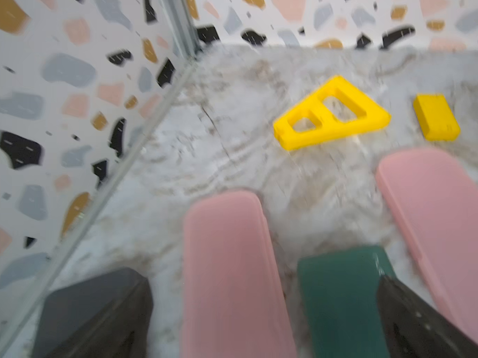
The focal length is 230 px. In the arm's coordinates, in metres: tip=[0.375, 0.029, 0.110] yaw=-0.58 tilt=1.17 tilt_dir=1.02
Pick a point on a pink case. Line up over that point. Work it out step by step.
Pink case: at (236, 324)
Where the gripper would land: (274, 324)
Gap right in the picture ≈ -0.027 m
Gap up in the picture ≈ 0.000 m
Picture right, in the arm's axes = (cos(yaw), sin(yaw)) = (cos(-0.58), sin(-0.58)) = (0.836, -0.548)
Picture up, in the arm's axes = (-sin(yaw), cos(yaw)) = (0.548, 0.836)
Move = gap right · picture right + gap up · picture up = -0.027 · (0.836, -0.548) + 0.000 · (0.548, 0.836) = (-0.023, 0.015) m
New position = tip + move = (0.375, 0.029) + (-0.023, 0.015) = (0.352, 0.044) m
Distance to move = √((-0.023)² + 0.015²) = 0.027 m
Lined up to begin with (within 0.02 m)? 0.027 ≥ 0.02, so no
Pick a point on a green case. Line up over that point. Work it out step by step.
Green case: at (338, 277)
Where the gripper would land: (274, 324)
Gap right in the picture ≈ 0.048 m
Gap up in the picture ≈ 0.025 m
Picture right, in the arm's axes = (cos(yaw), sin(yaw)) = (cos(-0.58), sin(-0.58)) = (0.836, -0.548)
Picture up, in the arm's axes = (-sin(yaw), cos(yaw)) = (0.548, 0.836)
Move = gap right · picture right + gap up · picture up = 0.048 · (0.836, -0.548) + 0.025 · (0.548, 0.836) = (0.054, -0.005) m
New position = tip + move = (0.375, 0.029) + (0.054, -0.005) = (0.429, 0.024) m
Distance to move = √(0.054² + (-0.005)²) = 0.054 m
Lined up to begin with (within 0.02 m)? 0.054 ≥ 0.02, so no
